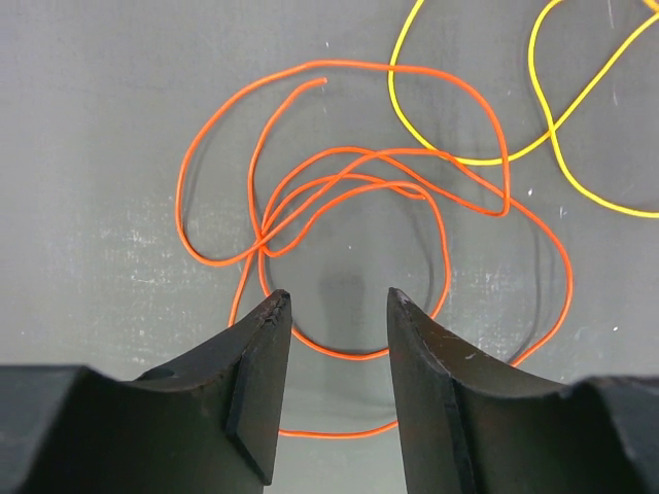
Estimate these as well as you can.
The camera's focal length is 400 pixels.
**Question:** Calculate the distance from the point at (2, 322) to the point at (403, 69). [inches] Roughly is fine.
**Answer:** 8 in

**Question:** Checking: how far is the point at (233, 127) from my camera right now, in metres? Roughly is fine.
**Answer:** 0.17 m

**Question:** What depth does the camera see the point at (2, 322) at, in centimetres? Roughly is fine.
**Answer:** 18 cm

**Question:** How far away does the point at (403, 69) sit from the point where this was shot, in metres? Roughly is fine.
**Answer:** 0.17 m

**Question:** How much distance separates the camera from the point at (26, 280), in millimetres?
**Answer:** 180 mm

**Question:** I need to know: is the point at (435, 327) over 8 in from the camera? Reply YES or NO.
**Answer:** NO

